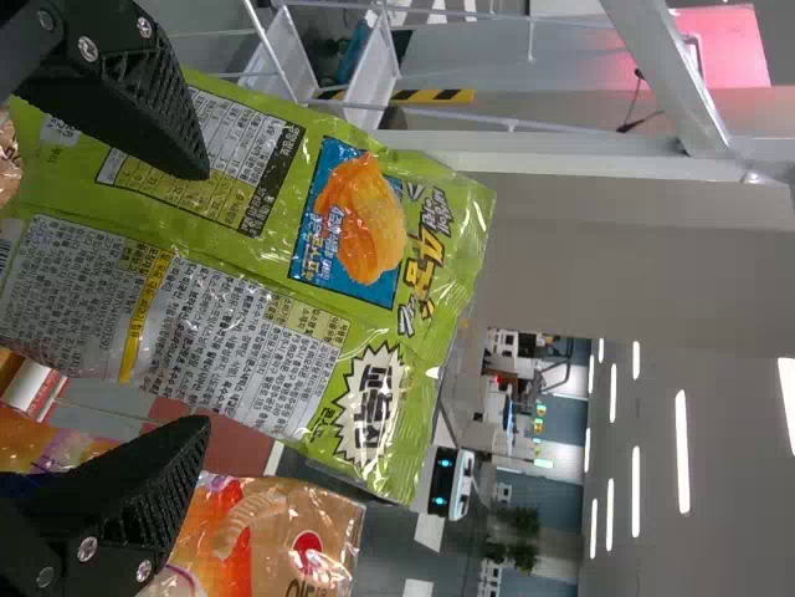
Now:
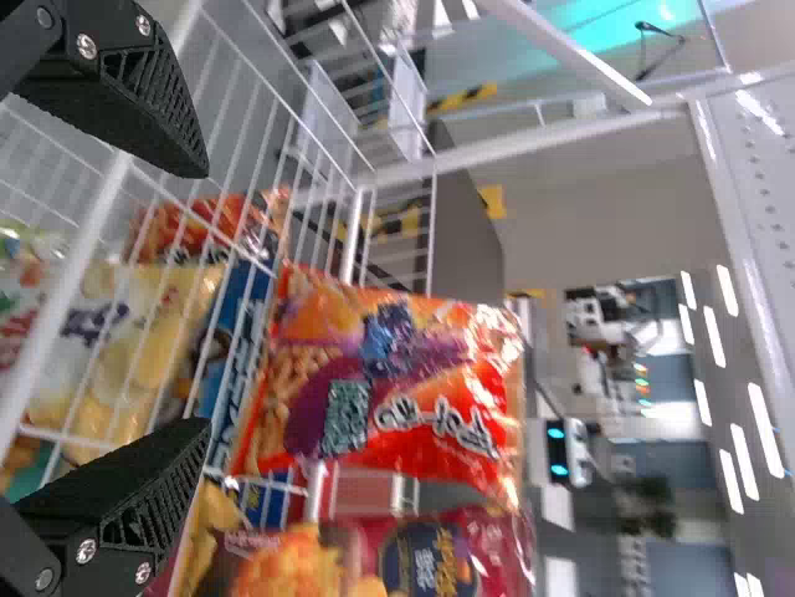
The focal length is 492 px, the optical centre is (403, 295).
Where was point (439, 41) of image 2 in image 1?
[430, 27]
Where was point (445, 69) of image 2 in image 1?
[427, 60]
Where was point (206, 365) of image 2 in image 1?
out of view
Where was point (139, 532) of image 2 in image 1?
on the gripper
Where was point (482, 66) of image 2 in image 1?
[464, 66]
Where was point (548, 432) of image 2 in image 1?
[438, 461]
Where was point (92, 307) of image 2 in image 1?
out of view
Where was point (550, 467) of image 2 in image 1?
[432, 497]
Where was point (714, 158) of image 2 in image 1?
out of view
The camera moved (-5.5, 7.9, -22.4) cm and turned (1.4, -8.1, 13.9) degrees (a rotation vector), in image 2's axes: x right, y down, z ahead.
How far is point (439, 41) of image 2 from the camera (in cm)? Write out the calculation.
Same point in image 1: (430, 27)
Lens distortion: small
With the camera's turn undone = (430, 27) rotated by (-1.4, 8.1, -13.9) degrees = (435, 33)
Shift in y = 33 − 41 = -8 px, too small to triangulate
Depth ≈ 250.4 cm
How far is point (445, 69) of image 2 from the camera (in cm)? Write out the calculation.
Same point in image 1: (427, 60)
Lens distortion: small
With the camera's turn undone = (427, 60) rotated by (-1.4, 8.1, -13.9) degrees = (440, 65)
Shift in x = 440 − 445 = -5 px, too small to triangulate
Depth ≈ 237.7 cm
